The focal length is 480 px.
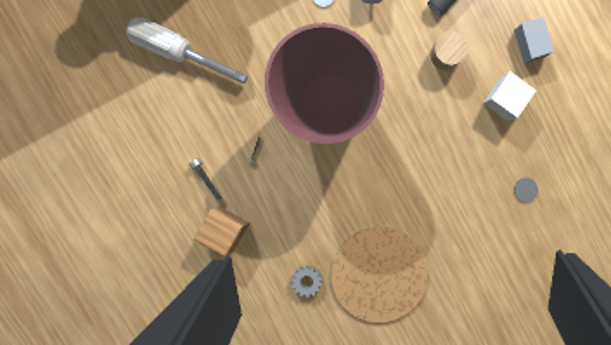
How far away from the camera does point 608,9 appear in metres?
0.450

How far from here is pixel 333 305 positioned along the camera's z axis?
48.1 centimetres

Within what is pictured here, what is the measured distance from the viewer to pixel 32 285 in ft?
1.685

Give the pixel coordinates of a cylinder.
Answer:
(449, 51)

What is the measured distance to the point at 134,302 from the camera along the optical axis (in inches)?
19.81

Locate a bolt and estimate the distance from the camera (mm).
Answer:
(205,177), 487 mm

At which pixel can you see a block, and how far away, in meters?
(509, 96), 0.432 meters

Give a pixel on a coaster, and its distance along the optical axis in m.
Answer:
(379, 274), 0.472 m

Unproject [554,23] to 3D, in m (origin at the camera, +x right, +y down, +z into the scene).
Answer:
(0.248, -0.148, 0.457)

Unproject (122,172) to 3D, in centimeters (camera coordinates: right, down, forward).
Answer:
(-16.9, 0.2, 50.4)

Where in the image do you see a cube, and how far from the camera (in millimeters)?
(222, 231), 460 millimeters

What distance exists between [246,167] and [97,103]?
148 millimetres

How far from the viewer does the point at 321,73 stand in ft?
1.554

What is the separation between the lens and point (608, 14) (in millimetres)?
450

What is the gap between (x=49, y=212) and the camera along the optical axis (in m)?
0.511

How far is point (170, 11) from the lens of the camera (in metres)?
0.498

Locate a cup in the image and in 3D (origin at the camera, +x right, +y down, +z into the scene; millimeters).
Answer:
(324,84), at (21, -84, 478)
